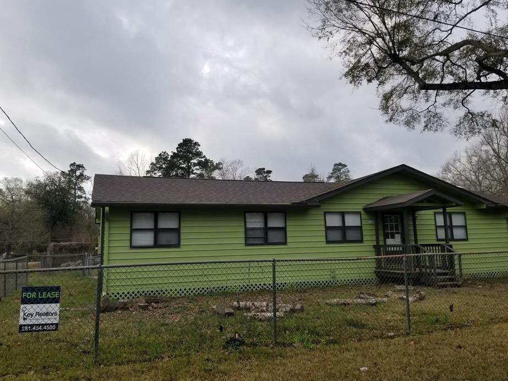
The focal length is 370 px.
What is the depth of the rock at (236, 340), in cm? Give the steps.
Edges: (224, 342), (245, 342)
True span ≈ 29.9 cm
Span in the image = 245 − 224 = 21 px
Depth = focal length × true span / span in the image = 370 × 29.9 / 21 = 526.8 cm
